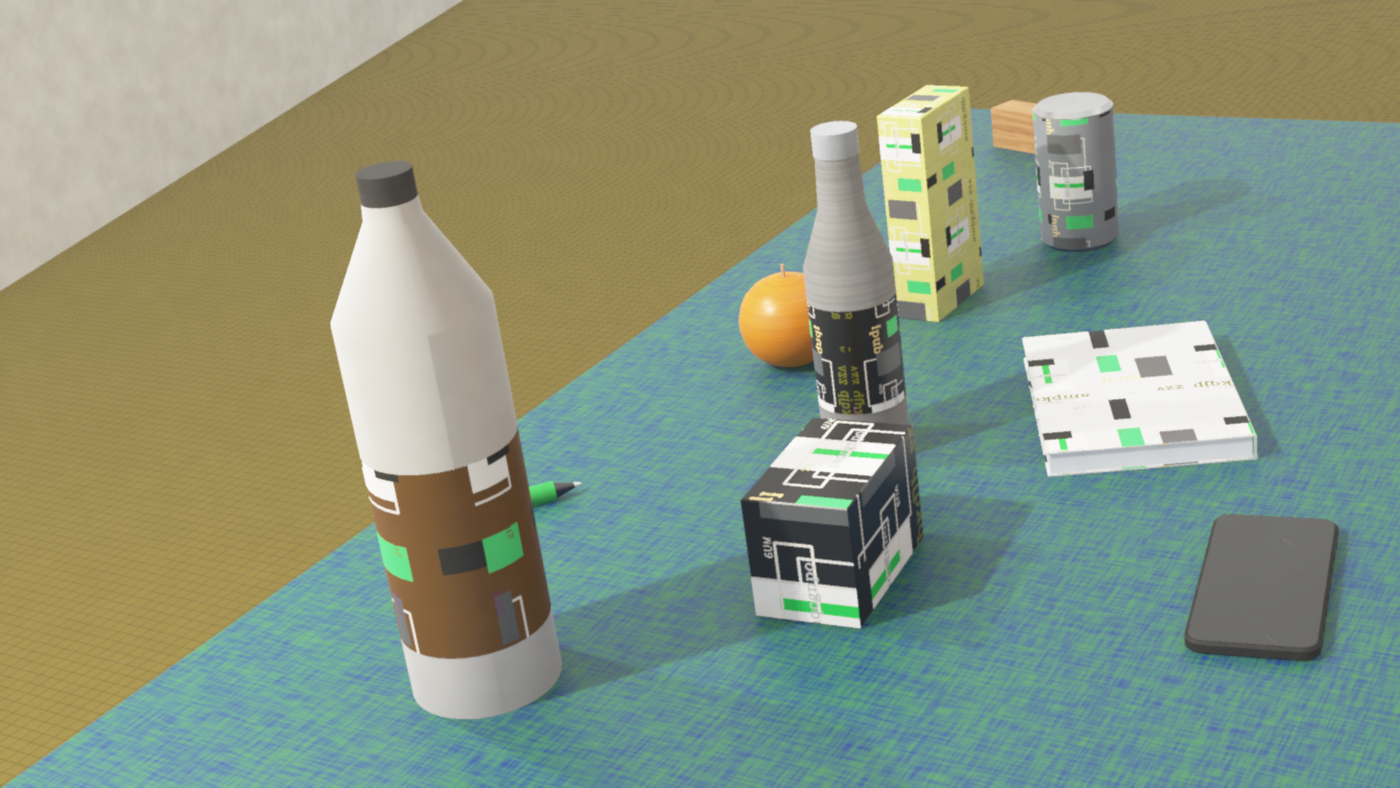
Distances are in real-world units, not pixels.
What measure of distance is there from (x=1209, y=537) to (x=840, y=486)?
228mm

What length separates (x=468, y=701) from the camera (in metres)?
1.090

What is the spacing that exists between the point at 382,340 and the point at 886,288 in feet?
1.310

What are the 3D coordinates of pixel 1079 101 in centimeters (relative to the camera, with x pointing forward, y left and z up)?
(161.4, -31.6, 24.4)

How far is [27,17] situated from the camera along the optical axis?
4170 mm

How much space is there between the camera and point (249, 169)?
470.6 cm

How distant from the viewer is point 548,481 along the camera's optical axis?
1364mm

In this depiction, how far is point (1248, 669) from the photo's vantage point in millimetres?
1038

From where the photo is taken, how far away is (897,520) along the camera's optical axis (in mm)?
1172

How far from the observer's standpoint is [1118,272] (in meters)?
1.583

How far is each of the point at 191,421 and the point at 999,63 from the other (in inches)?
89.86

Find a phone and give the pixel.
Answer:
(1263, 588)

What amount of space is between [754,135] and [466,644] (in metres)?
3.418

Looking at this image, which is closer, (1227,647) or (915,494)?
(1227,647)

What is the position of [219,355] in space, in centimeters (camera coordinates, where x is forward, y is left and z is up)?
(356.0, 88.3, 7.1)

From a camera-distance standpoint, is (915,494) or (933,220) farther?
(933,220)

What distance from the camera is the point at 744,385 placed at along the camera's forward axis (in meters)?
1.473

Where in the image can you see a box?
(833, 521)

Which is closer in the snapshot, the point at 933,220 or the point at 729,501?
the point at 729,501
